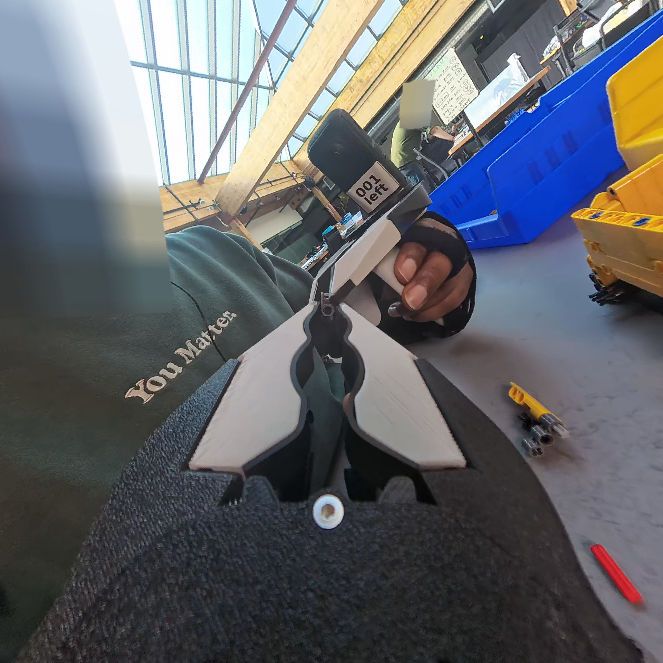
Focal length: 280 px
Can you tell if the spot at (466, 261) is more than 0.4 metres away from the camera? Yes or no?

no

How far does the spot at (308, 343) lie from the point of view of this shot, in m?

0.103

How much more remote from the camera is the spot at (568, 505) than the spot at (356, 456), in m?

0.047

